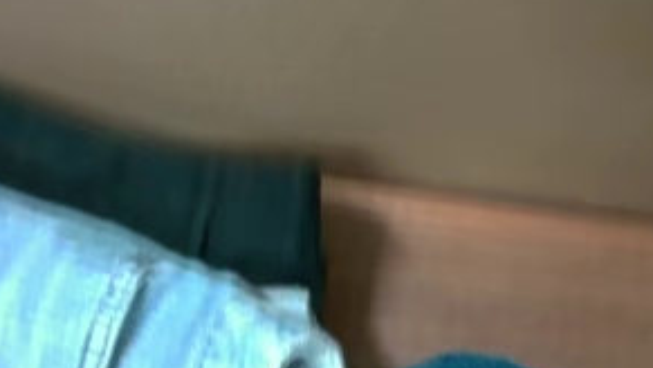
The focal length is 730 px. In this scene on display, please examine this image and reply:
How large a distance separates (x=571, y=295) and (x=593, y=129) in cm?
9.1

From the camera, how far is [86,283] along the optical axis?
293mm

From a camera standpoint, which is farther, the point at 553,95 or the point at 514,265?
the point at 514,265

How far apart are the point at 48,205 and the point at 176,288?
0.274 feet

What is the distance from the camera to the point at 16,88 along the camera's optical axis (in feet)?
1.224

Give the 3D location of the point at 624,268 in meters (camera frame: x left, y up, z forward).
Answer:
(-0.145, -0.041, 0.338)

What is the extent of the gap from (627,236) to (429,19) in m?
0.167

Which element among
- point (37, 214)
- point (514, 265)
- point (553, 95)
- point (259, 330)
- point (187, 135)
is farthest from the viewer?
point (187, 135)

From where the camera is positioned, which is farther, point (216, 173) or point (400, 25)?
point (216, 173)

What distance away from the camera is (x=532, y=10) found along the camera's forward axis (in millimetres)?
235

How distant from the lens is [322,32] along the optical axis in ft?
0.905

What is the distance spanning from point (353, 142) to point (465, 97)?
0.068 metres

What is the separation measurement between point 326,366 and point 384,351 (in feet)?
0.322

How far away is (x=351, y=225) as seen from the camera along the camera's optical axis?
0.370m

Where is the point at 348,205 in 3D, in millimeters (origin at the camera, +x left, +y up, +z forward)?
(-13, -11, 376)

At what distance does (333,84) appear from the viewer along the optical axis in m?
0.303

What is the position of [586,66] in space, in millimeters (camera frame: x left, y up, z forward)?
(-94, 43, 253)

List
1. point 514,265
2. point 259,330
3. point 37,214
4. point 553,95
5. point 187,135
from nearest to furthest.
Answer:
point 259,330 → point 553,95 → point 37,214 → point 514,265 → point 187,135

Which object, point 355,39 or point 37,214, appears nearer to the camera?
point 355,39

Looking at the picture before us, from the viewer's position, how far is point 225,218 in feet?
1.042

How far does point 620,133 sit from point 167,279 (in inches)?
7.39

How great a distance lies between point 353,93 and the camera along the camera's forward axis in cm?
30.4

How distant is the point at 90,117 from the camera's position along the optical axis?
37.8cm
